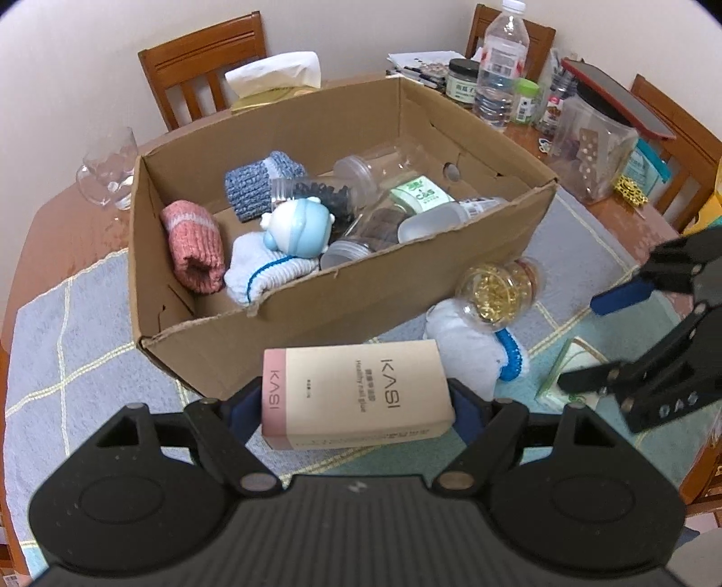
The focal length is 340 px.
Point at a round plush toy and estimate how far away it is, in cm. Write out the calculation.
Position in the image: (297, 229)
Edges: (289, 254), (303, 198)
Apparent size = √((303 - 289)² + (254 - 198)²) = 58 px
True size ≈ 4.3 cm
Depth = focal length × true size / apparent size = 340 × 4.3 / 58 = 25.2 cm
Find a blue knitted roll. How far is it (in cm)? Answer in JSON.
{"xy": [249, 182], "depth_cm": 29.7}
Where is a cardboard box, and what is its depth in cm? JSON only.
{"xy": [206, 341], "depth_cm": 15.7}
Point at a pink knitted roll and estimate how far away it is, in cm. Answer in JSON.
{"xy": [194, 235], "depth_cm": 24.5}
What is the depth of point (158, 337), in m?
0.139
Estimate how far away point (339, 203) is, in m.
0.282
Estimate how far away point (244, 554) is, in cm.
3.9
